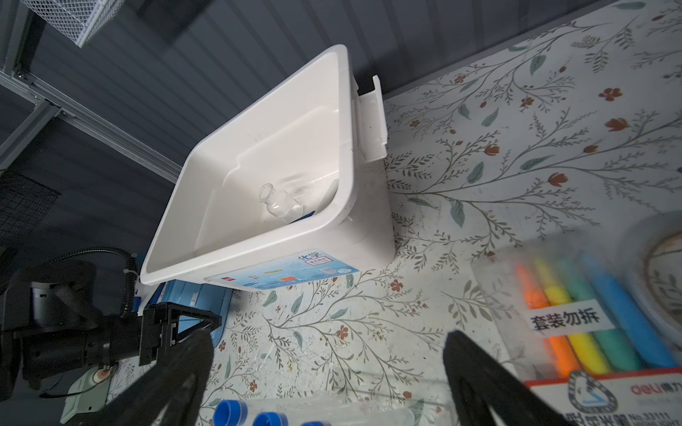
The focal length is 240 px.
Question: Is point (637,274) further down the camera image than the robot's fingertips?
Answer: no

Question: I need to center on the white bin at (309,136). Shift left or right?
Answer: left

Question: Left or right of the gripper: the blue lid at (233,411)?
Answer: left

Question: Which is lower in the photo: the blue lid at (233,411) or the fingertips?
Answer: the blue lid at (233,411)

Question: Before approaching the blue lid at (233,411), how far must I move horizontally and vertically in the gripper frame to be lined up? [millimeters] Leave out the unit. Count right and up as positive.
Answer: (-63, -102)

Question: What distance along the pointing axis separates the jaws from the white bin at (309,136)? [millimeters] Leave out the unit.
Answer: 323

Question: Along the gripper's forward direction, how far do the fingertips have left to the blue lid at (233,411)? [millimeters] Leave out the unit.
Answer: 25

